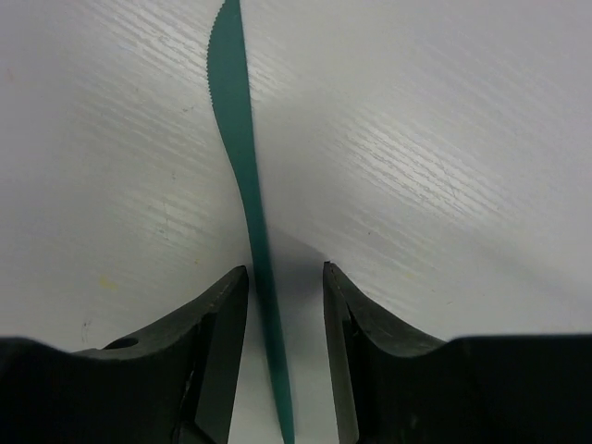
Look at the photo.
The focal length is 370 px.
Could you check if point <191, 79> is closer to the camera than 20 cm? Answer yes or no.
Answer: Yes
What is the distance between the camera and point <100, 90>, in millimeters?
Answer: 128 mm
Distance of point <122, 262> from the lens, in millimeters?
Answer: 146 mm
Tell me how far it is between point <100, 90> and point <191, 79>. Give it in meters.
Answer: 0.032 m
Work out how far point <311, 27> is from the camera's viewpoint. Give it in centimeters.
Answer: 12.7 cm
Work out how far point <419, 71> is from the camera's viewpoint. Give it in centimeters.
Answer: 13.3 cm
